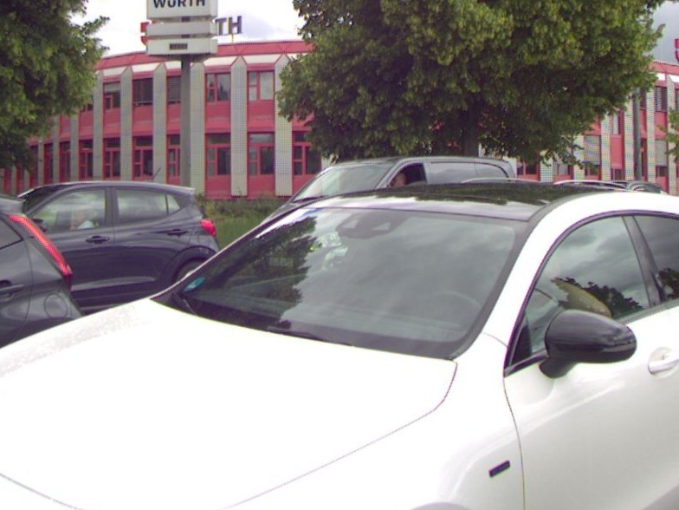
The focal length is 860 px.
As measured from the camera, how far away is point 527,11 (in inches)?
687

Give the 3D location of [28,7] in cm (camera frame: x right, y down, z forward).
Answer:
(-460, -350, 1202)

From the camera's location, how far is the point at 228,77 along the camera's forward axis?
42.5 meters

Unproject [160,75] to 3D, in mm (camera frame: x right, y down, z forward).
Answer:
(-8728, -8357, 40777)

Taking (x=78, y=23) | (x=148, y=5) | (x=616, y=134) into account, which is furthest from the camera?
(x=616, y=134)

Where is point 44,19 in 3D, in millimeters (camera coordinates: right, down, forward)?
(-4390, -3352, 12140)

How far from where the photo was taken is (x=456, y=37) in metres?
16.7

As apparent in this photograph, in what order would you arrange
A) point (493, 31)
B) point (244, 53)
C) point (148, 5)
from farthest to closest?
point (244, 53) → point (148, 5) → point (493, 31)

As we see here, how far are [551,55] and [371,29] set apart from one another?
405 centimetres

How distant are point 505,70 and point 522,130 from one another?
11.1ft

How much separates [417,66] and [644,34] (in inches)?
184

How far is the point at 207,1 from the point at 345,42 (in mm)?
8701

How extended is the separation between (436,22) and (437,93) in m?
1.88

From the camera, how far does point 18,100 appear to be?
11.5m

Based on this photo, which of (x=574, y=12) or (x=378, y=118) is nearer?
(x=574, y=12)

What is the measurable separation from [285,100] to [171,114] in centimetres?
2102

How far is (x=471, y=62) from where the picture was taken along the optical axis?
1779cm

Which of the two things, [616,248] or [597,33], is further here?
[597,33]

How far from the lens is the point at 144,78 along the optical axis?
41.4 metres

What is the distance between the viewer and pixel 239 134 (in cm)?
3966

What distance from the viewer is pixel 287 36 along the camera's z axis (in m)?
39.5

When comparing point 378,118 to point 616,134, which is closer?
point 378,118

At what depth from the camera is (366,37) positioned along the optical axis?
19.0 metres
